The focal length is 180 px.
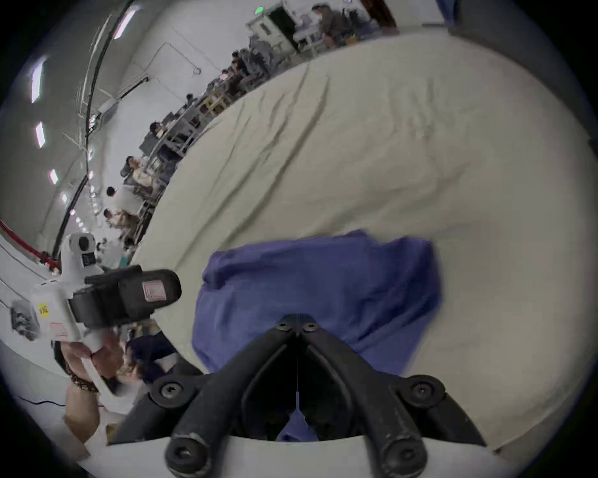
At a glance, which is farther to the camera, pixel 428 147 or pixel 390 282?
pixel 428 147

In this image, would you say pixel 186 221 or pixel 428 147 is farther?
pixel 186 221

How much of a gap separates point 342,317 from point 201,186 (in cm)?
56.9

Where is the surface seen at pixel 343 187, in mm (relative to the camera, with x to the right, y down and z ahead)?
(59, -67, 229)

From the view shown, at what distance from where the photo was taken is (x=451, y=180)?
15.4 cm

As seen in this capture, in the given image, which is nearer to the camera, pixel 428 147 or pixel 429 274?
pixel 429 274

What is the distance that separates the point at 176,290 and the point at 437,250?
0.846 feet

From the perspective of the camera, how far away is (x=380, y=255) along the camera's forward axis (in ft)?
0.542

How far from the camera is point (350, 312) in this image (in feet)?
0.521

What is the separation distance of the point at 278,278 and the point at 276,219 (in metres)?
0.095

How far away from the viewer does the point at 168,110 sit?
5.668 metres

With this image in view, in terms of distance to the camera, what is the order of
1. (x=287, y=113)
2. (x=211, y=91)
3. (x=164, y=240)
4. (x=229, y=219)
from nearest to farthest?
(x=229, y=219) → (x=287, y=113) → (x=164, y=240) → (x=211, y=91)

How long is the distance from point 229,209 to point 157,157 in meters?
2.704

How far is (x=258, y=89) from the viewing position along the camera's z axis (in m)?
0.861

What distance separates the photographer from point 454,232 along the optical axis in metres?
0.136

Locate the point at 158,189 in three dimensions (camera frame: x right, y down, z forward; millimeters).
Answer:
(-2091, -742, 2123)

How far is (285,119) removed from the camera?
415 mm

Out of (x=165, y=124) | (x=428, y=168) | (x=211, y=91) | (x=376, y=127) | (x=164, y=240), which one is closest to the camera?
(x=428, y=168)

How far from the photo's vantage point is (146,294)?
0.436 feet

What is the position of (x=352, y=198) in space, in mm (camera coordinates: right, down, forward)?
(66, -51, 216)

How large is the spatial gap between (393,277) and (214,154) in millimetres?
716

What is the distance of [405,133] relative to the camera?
8.29 inches

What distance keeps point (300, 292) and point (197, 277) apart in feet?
0.801
